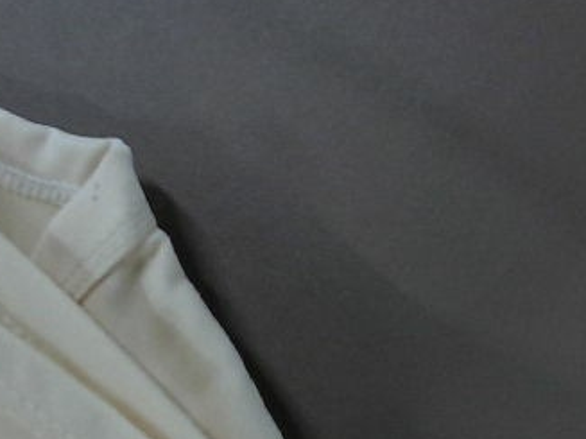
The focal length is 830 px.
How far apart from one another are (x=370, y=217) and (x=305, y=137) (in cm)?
2.4

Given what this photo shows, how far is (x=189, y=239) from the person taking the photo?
0.632 ft

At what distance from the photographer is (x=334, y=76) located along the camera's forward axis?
190 mm

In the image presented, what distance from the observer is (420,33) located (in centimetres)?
18.9

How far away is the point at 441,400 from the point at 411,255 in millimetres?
33

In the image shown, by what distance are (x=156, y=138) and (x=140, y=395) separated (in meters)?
0.06

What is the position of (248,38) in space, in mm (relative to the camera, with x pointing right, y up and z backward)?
(-10, 42, -192)

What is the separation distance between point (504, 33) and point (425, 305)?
62mm

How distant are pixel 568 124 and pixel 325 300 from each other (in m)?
0.07

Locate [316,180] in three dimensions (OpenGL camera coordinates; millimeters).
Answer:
(5, 9, -190)

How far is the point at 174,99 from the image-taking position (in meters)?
0.19

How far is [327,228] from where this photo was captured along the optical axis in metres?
0.19

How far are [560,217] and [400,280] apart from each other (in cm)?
3.7

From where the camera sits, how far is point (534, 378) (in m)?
0.18

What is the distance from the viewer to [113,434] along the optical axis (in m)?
0.19

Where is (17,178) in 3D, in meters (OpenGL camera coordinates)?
(-0.067, 0.010, -0.197)

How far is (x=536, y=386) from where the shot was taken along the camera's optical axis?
18.5 centimetres

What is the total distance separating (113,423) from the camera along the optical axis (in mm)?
190
